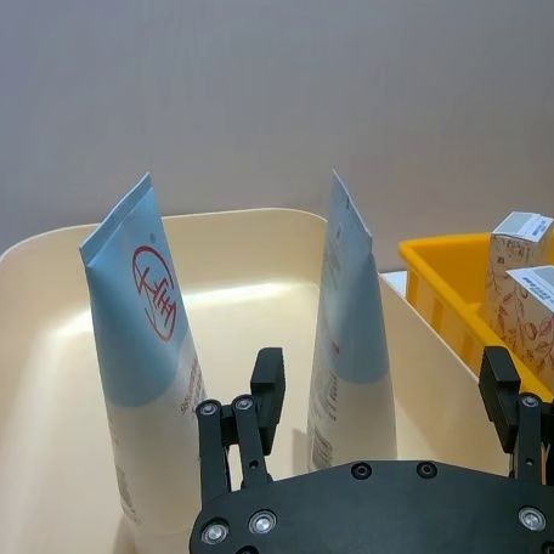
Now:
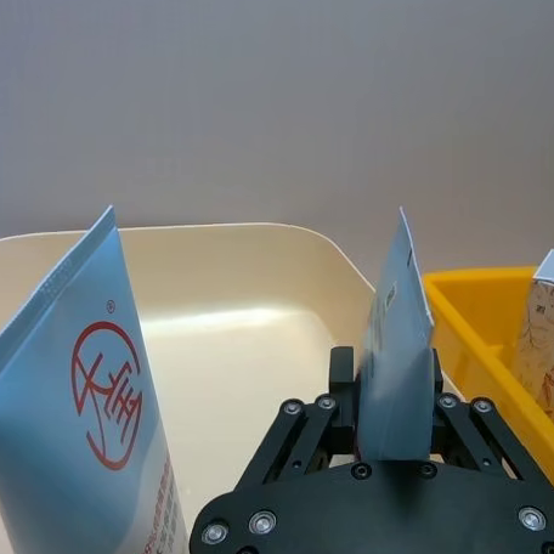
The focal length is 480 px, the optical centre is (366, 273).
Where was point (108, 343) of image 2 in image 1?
[152, 262]
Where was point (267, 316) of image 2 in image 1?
[275, 289]
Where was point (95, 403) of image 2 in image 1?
[147, 295]
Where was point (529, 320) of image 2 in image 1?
[492, 271]
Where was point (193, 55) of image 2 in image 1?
[198, 69]
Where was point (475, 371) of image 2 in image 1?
[445, 312]
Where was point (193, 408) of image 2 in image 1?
[215, 361]
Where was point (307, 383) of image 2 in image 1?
[310, 338]
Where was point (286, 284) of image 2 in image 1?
[289, 261]
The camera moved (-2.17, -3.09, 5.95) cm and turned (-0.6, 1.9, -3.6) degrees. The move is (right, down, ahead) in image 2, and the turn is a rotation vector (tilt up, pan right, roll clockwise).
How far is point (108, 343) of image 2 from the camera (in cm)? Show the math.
In image 1: (152, 262)
Lens distortion: small
Without the rotation = (152, 262) rotated by (0.6, -1.9, 3.6) degrees = (134, 243)
Shift in y = 243 - 343 = -100 px
Pixels from centre = 243 - 273 = -30 px
Depth = (focal length * move down - pixels from centre * move ahead) / shift = (480 * (-3.09) - (-30) * 5.95) / (-100) = (-1483.2 - (-178.5)) / (-100) = -1304.7 / (-100) = 13.0 cm
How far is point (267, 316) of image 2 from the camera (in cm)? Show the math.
In image 1: (275, 289)
Lens distortion: small
Without the rotation = (275, 289) rotated by (0.6, -1.9, 3.6) degrees = (258, 278)
Shift in y = 278 - 316 = -38 px
Pixels from centre = 278 - 273 = 5 px
Depth = (focal length * move down - pixels from centre * move ahead) / shift = (480 * (-3.09) - 5 * 5.95) / (-38) = (-1483.2 - 29.75) / (-38) = -1512.95 / (-38) = 39.8 cm
